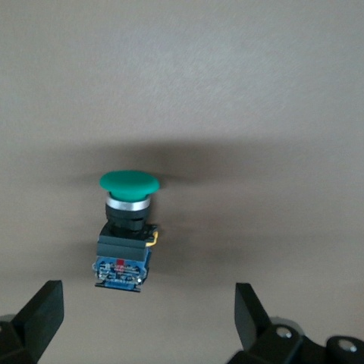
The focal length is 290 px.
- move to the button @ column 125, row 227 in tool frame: 0.019 m to the left, 0.027 m up, 0.033 m forward
